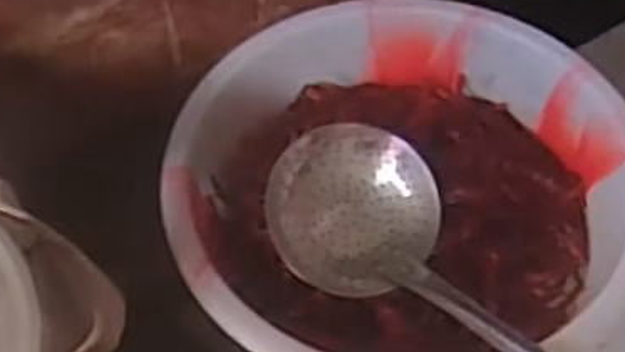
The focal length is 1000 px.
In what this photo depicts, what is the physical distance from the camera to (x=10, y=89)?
3.718 feet

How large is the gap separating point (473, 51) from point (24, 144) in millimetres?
581

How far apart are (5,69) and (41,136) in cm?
10.1

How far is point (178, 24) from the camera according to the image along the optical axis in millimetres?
1229

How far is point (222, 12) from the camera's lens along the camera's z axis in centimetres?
126.0

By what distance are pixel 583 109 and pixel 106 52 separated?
0.587 metres

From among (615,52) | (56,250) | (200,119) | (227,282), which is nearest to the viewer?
(56,250)

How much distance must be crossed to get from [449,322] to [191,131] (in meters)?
0.368

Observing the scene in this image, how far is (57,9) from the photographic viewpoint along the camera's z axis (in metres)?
1.123

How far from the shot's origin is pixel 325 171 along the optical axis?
3.675 feet

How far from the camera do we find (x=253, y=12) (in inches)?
50.75

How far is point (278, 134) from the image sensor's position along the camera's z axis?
126.0 cm

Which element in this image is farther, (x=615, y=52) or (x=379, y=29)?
(x=615, y=52)

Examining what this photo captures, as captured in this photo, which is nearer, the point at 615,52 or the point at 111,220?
the point at 111,220

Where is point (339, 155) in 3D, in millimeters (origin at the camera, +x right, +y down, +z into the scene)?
(30, -24, 1119)

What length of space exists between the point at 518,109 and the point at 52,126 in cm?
58.8

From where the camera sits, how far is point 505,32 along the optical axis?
4.228ft

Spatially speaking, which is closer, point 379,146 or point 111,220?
point 379,146

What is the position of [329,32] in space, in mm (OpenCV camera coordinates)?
(21, -183, 1275)

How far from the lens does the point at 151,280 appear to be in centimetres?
131.7

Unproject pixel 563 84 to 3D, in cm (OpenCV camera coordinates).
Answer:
(31.4, -11.5, 126.9)

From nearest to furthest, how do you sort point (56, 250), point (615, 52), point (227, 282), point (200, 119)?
point (56, 250), point (227, 282), point (200, 119), point (615, 52)
